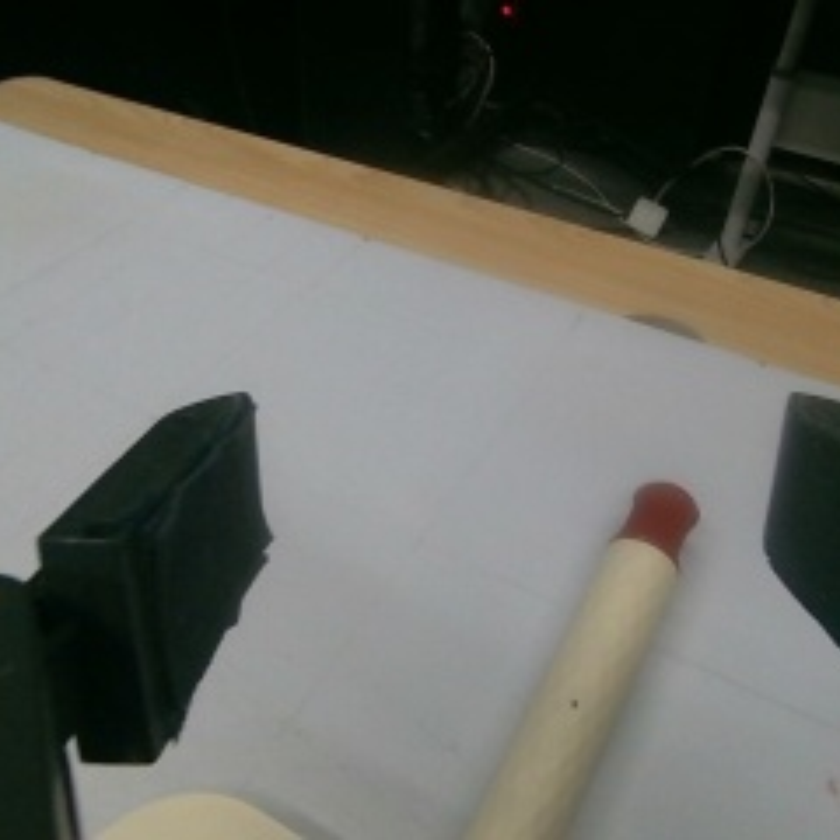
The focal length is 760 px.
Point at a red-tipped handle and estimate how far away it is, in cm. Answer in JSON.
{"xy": [589, 677], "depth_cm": 19.6}
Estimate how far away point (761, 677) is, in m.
0.221
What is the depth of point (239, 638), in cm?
22.9
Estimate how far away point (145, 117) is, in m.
0.537
